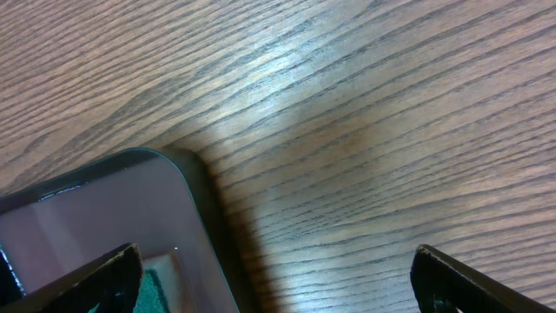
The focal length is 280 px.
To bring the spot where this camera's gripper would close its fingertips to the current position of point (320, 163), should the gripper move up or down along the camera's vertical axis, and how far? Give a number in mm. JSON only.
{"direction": "up", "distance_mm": 30}

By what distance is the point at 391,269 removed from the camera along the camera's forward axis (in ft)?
0.58

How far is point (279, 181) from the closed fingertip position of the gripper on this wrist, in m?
0.08

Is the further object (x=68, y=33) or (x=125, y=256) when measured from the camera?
(x=68, y=33)

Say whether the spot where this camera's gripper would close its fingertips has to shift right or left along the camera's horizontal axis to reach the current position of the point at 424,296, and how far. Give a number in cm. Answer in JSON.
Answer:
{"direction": "right", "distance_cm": 4.7}

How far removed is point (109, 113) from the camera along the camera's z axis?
180mm

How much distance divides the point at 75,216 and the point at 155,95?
0.341ft

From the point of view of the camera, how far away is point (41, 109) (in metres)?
0.18

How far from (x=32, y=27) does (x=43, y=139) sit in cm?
7.1

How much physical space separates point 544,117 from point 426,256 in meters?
0.13

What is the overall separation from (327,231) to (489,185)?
9.7 cm

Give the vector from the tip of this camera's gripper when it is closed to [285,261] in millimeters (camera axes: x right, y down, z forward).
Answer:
(7, 34, 89)

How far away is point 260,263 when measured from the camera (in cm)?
18.6

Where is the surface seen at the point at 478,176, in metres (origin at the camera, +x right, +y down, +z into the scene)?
(0.117, 0.012, 0.161)

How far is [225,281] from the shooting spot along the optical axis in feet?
0.48

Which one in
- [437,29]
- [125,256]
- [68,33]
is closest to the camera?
[125,256]

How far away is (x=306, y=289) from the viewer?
18.6cm

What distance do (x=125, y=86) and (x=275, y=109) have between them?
0.314ft

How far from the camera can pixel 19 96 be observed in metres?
0.18

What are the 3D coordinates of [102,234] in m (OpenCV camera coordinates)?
(-0.120, 0.055, 0.193)

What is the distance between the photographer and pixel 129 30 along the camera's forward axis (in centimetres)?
16.8

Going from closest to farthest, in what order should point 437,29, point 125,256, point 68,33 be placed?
point 125,256 → point 437,29 → point 68,33

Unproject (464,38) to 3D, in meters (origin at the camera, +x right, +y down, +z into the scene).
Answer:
(0.101, -0.062, 0.149)

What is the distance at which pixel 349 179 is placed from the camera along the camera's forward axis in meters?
0.17

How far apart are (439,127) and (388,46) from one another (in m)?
0.05

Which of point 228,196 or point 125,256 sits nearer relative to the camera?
point 125,256

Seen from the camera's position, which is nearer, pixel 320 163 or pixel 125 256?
pixel 125 256
